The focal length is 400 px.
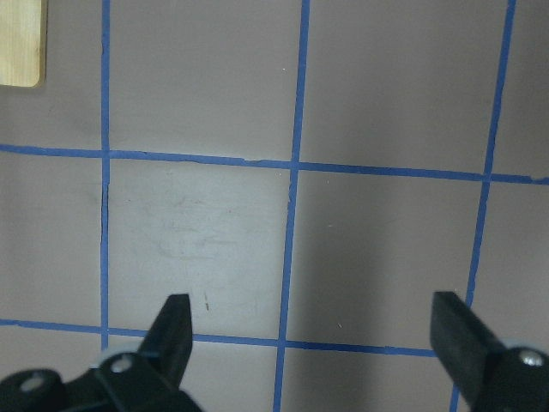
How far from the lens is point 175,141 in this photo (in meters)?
0.50

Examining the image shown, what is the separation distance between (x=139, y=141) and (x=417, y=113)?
0.34 metres

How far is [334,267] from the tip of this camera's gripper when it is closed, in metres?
0.37

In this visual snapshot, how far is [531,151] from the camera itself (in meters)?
0.49

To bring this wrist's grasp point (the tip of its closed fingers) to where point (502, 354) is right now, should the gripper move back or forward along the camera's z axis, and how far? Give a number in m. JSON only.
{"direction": "back", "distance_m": 0.053}

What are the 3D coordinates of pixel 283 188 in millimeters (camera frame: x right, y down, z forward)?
(3, -20, 505)

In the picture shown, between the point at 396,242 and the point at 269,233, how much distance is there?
16.2cm

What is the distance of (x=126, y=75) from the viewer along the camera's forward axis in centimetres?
48.8

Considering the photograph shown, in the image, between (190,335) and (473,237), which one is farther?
(473,237)

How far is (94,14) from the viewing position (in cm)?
47.9

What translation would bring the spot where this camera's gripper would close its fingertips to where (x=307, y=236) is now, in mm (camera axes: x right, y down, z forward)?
(22, 2, 354)

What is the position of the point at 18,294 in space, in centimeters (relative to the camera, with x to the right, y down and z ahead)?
(-35.0, 12.0, 53.2)

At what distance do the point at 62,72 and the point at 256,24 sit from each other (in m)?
0.24

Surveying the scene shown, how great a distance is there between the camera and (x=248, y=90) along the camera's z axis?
488mm

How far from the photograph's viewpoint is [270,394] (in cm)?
54.6

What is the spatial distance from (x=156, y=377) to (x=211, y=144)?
16.67 inches

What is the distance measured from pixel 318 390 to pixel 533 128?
1.426ft

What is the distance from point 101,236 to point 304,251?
0.26 meters

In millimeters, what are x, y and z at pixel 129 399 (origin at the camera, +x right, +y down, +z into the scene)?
(-31, 40, 83)

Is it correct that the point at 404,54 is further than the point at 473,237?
No

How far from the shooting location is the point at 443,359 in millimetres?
134

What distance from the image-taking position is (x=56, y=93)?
0.49m

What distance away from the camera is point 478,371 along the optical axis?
11.0 cm

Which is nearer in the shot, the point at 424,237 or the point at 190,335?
the point at 190,335

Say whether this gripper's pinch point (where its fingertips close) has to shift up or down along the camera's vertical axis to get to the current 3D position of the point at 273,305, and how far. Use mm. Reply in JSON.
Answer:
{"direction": "down", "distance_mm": 95}
